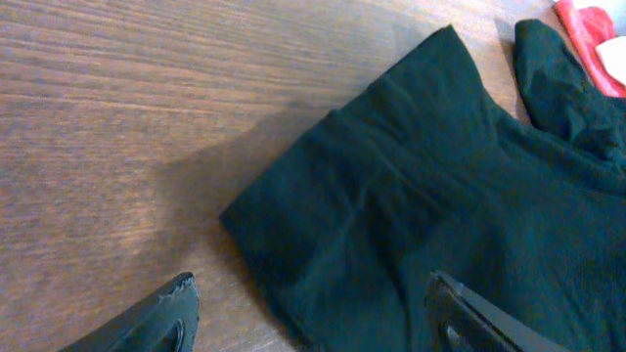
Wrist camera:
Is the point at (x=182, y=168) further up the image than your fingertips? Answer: yes
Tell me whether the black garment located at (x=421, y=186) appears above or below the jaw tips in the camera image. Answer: above
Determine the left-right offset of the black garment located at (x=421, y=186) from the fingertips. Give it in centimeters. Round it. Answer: right 7 cm
